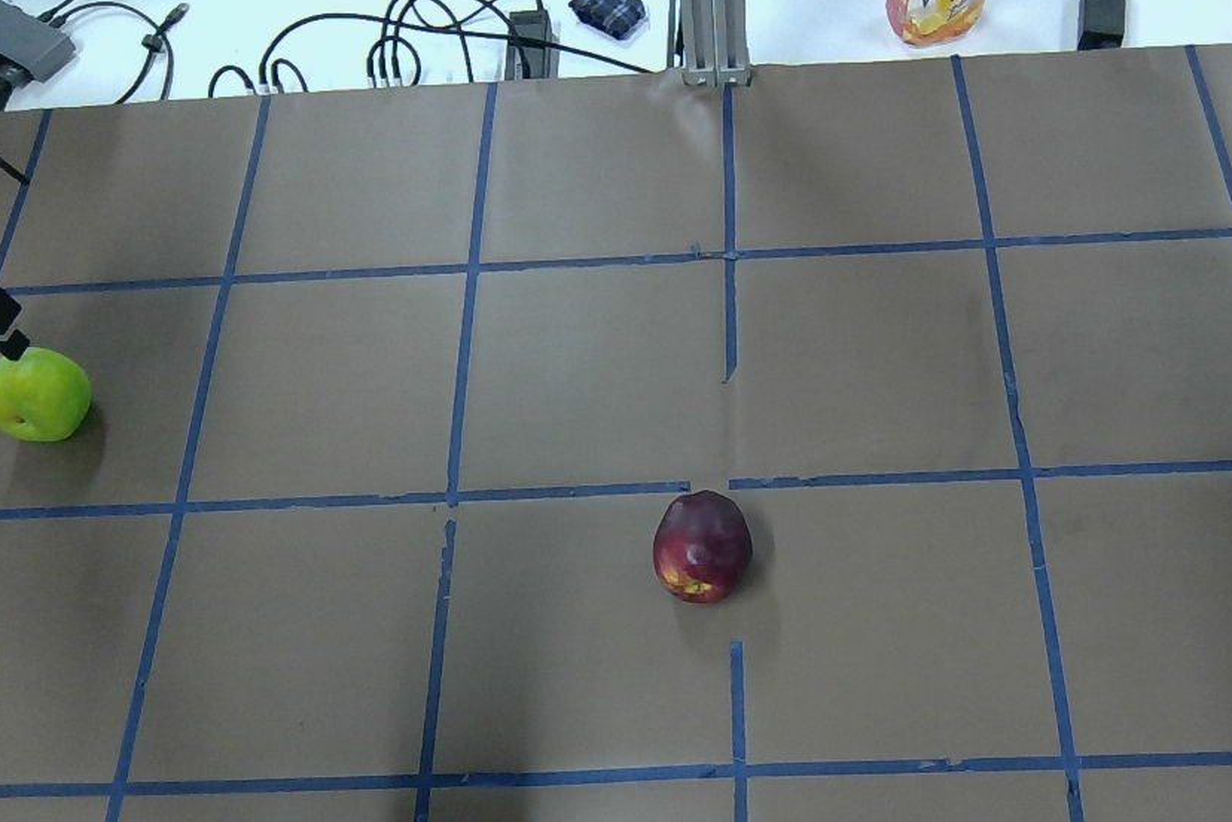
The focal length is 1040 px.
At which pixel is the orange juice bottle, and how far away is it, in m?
(924, 5), 1.147 m
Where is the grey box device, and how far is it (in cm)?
(39, 46), 122.7 cm
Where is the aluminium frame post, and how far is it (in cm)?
(708, 0), 97.4 cm
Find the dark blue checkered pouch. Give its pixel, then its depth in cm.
(616, 14), 121.0 cm
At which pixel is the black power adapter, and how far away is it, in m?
(542, 61), 1.160 m
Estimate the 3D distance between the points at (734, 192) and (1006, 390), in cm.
32.7
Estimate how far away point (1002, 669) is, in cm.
80.5
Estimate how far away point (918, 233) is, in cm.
98.2
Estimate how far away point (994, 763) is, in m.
0.776
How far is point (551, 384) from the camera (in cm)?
93.7
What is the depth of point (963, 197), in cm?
99.2
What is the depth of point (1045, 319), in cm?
93.6
